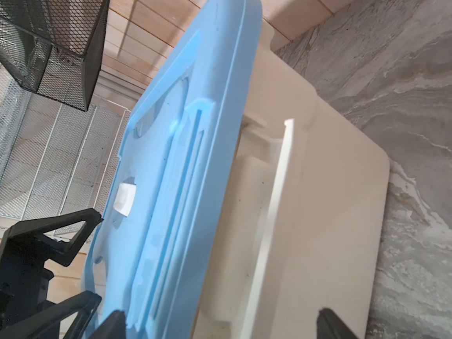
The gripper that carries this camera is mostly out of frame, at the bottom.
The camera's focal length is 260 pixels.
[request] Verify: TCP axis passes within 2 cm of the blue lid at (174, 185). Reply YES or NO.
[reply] NO
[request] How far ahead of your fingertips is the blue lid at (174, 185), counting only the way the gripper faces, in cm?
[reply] About 4.8 cm
